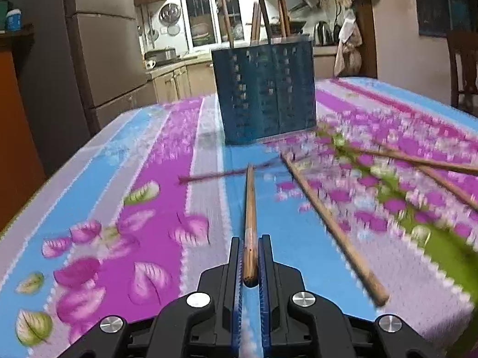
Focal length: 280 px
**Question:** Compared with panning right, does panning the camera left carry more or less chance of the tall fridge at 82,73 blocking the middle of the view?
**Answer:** more

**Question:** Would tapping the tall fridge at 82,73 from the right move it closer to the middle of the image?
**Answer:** no

